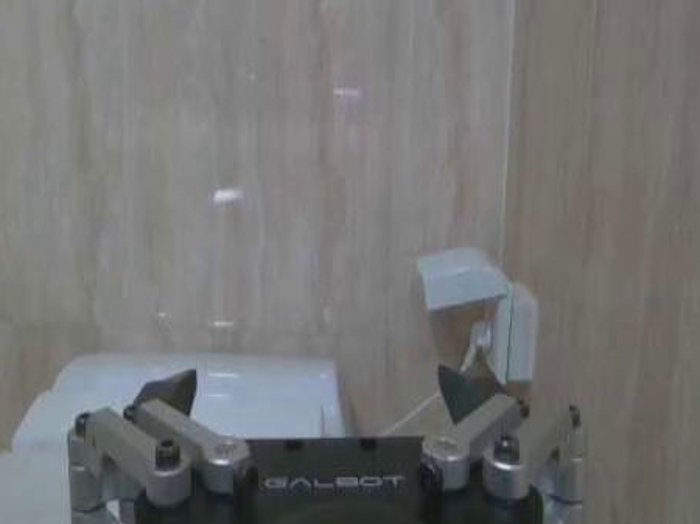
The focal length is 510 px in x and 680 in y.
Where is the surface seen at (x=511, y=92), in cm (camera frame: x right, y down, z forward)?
(25.6, -20.8, 83.1)

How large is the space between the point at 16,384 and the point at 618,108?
977 mm

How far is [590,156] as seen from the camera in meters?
0.592

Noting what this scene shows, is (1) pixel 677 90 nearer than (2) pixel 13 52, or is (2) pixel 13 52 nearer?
(1) pixel 677 90

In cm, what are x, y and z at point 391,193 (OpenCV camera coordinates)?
(6.5, -8.8, 85.1)

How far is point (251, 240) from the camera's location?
0.848m

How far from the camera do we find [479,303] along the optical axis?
0.844m

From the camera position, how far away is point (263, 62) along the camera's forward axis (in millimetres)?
804

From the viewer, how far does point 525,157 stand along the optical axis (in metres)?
0.778

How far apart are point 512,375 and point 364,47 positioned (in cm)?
44.2

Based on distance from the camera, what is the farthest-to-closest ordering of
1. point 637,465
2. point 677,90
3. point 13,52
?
point 13,52 > point 637,465 > point 677,90

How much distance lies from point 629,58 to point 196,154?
61.5 cm

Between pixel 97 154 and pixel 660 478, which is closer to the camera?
pixel 660 478

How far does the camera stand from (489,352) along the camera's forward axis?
0.801 metres

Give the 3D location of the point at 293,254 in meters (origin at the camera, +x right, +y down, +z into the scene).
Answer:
(-0.101, -0.012, 0.857)

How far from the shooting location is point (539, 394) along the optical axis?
738mm

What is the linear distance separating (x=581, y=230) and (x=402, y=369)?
0.366m

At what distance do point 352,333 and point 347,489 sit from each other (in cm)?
74.6

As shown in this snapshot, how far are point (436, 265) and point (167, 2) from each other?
53.4 cm

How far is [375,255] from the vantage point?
0.864m

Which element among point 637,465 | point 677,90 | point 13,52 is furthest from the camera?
point 13,52

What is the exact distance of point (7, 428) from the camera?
0.858 meters
